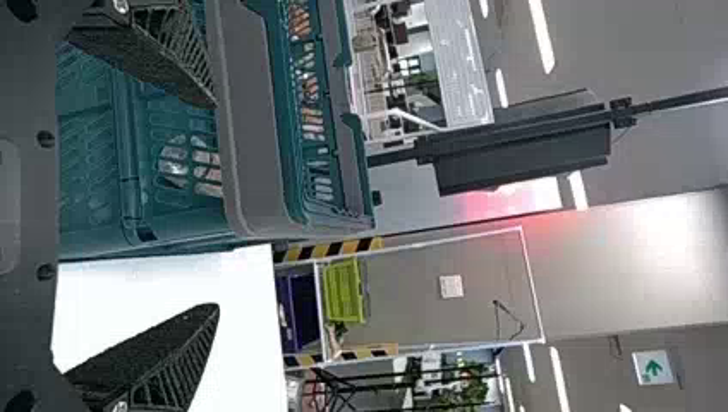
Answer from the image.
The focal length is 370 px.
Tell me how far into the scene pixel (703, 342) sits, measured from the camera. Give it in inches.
Somewhere near 90.5 in.
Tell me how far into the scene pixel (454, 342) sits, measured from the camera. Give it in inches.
Somewhere near 84.6 in.
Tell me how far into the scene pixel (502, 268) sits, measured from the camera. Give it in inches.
Somewhere near 85.0 in.
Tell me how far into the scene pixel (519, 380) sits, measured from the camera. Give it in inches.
Somewhere near 170.7 in.
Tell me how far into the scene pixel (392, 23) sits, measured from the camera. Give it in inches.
Somewhere near 354.2 in.
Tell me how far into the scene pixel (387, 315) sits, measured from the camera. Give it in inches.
Somewhere near 88.7 in.
